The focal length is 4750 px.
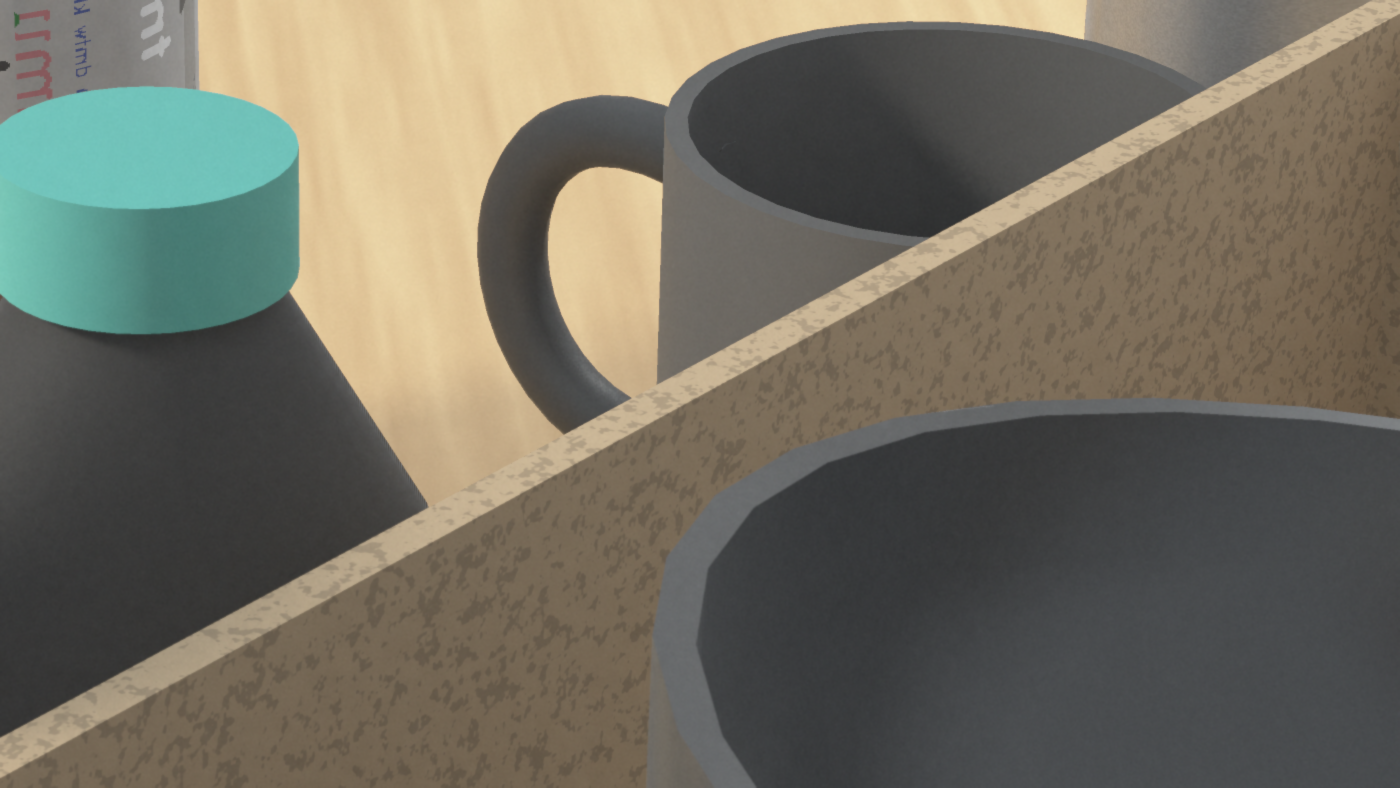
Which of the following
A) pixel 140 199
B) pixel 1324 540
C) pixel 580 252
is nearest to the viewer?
pixel 1324 540

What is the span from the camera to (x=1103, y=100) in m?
0.65

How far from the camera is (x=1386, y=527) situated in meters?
0.40

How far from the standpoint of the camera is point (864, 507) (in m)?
0.37

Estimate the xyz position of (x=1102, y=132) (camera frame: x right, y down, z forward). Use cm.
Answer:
(5.5, -3.6, 65.0)

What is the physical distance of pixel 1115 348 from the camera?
0.52 meters

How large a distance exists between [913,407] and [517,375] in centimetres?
19.0

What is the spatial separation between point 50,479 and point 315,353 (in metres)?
0.03

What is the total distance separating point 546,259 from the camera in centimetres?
66.9

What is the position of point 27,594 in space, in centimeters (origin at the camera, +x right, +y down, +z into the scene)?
(-6.4, 1.9, 45.4)

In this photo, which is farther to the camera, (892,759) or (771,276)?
(771,276)

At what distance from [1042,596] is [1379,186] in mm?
184

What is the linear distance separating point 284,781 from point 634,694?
0.170 ft

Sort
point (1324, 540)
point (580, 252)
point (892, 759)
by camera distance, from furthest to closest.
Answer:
point (580, 252) > point (1324, 540) > point (892, 759)

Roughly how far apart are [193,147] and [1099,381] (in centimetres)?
11.1

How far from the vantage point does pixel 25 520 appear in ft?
1.49

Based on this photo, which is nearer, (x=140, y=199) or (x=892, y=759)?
(x=892, y=759)

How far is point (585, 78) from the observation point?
2.750 feet

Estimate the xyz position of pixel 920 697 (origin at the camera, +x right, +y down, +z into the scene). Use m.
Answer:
(0.017, 0.024, 0.375)

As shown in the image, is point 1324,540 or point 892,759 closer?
point 892,759

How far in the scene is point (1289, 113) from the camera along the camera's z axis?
0.53m

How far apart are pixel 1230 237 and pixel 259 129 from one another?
0.404 ft

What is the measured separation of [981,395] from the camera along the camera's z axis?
0.50 m
